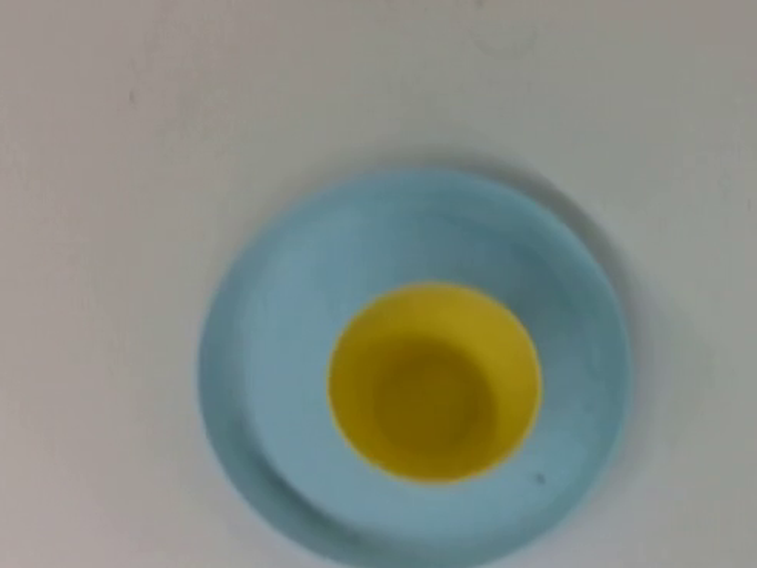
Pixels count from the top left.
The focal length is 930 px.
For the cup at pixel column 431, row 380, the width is 9.2 cm.
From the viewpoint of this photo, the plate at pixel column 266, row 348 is 40.3 cm away.
